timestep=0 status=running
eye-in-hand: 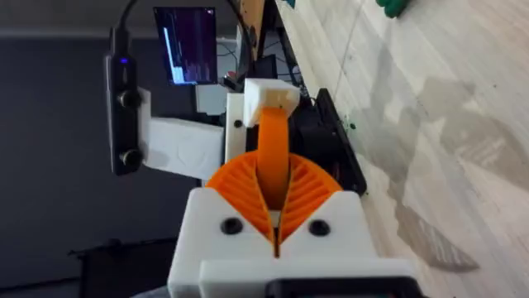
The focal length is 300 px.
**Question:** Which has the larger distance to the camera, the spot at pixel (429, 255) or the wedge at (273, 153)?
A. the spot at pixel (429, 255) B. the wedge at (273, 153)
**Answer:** A

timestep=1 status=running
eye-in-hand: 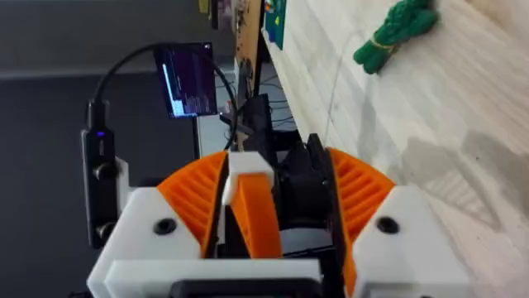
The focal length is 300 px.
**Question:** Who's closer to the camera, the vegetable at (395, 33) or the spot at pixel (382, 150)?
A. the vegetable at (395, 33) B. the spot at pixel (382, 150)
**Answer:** A

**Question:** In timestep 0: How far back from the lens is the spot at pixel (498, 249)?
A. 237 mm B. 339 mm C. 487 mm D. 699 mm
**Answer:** A

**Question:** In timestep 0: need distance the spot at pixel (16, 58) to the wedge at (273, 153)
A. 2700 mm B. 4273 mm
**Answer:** B

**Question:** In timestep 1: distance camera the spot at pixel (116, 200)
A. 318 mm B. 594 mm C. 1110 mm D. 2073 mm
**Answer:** A

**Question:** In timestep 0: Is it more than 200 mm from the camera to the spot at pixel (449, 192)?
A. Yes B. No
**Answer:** A

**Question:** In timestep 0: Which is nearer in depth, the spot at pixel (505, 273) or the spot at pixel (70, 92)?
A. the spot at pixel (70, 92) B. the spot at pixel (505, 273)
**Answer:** B

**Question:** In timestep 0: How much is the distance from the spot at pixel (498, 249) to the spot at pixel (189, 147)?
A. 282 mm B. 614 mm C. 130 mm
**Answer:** A

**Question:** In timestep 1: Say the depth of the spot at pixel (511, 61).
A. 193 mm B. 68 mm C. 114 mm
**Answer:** A

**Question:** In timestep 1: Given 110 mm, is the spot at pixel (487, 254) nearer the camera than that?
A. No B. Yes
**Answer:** A

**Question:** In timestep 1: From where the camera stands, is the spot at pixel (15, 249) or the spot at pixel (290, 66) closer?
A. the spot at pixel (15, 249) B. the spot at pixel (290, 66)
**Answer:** B

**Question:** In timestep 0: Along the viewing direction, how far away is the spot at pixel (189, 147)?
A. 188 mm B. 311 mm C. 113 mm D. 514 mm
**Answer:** B

